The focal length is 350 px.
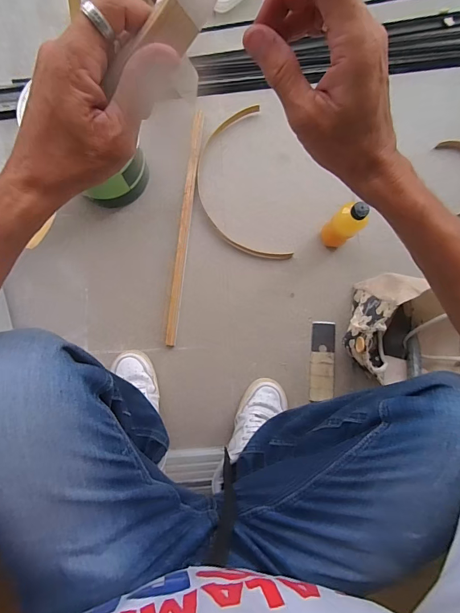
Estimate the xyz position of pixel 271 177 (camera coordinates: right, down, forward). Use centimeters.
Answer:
(9.4, -29.4, 77.7)

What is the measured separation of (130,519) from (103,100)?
0.372 metres

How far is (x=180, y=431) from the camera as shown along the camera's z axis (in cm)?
72.7

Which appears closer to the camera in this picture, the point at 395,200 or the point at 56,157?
the point at 56,157

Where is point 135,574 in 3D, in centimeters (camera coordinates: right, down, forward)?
(-9.1, 25.8, 35.4)

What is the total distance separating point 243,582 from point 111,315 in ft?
1.875

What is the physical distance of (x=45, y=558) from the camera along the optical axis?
300 millimetres

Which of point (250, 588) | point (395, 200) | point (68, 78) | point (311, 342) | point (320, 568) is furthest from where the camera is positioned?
point (311, 342)

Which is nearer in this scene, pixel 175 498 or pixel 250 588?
pixel 250 588

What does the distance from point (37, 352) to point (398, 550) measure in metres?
0.371

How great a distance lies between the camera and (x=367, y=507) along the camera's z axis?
34.9 centimetres

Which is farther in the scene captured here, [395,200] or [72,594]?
[72,594]

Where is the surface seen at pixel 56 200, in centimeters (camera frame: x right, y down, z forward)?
(-11.2, -6.9, 22.6)

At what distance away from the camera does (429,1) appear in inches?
32.61

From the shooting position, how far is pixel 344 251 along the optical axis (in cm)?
77.3

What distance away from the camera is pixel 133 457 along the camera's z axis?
367 millimetres

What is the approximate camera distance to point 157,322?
74.5cm

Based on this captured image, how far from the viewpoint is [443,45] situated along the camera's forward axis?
852 mm

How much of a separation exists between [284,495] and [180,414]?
1.159 feet

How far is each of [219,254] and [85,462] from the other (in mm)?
529

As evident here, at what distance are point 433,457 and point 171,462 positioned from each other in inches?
20.42

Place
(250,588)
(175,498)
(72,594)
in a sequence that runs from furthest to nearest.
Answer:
1. (175,498)
2. (72,594)
3. (250,588)

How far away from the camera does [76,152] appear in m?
0.209
